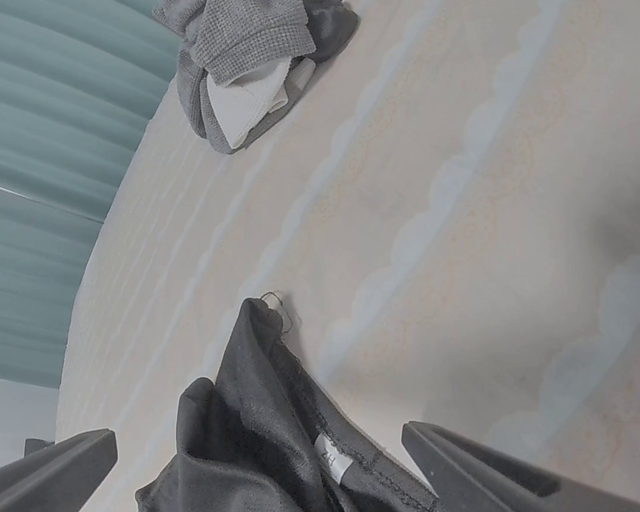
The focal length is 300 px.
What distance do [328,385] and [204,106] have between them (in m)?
0.290

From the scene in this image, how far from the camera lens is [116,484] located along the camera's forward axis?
0.258 m

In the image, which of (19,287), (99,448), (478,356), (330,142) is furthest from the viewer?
(19,287)

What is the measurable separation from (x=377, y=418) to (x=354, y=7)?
294 mm

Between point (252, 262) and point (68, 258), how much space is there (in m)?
1.700

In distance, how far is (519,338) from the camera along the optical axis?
0.094 m

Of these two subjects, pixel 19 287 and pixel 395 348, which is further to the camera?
pixel 19 287

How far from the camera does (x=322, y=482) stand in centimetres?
10.9

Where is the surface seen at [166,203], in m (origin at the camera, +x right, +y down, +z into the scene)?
(-0.219, -0.080, 0.403)

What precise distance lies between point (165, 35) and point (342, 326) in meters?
1.456

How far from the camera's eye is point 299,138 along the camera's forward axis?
21.5 centimetres

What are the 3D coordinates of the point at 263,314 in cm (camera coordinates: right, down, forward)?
(-2.9, 3.1, 15.7)

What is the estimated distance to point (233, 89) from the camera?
22.9 cm

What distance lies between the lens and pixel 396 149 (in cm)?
15.3

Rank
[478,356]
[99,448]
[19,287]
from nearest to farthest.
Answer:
1. [99,448]
2. [478,356]
3. [19,287]

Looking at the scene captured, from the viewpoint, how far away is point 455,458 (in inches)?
2.66

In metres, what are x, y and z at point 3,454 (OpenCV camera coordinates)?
(-2.087, 1.360, 1.089)

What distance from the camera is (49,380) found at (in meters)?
1.634

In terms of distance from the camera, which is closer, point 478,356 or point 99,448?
point 99,448

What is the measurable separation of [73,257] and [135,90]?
0.946 meters

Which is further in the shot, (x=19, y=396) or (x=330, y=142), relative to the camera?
(x=19, y=396)

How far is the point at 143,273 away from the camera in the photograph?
390 millimetres

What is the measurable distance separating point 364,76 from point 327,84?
1.40 inches
